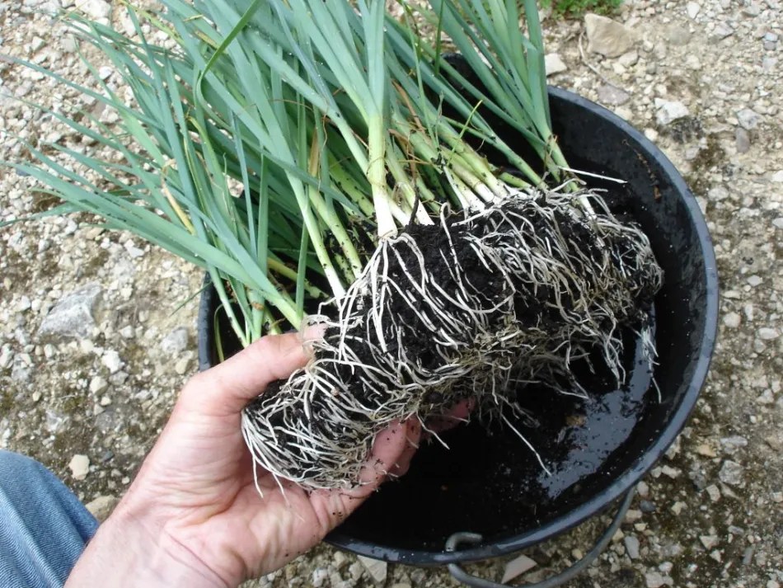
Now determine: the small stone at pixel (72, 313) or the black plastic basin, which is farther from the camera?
The small stone.
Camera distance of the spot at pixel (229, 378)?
21.9 inches.
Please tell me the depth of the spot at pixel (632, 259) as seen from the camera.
23.8 inches.
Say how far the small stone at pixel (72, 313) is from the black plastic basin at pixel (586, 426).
17.0 inches.
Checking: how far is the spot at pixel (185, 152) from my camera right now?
23.6 inches.
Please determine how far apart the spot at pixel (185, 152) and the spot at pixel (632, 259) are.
10.6 inches.
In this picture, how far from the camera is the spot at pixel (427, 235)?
21.7 inches.
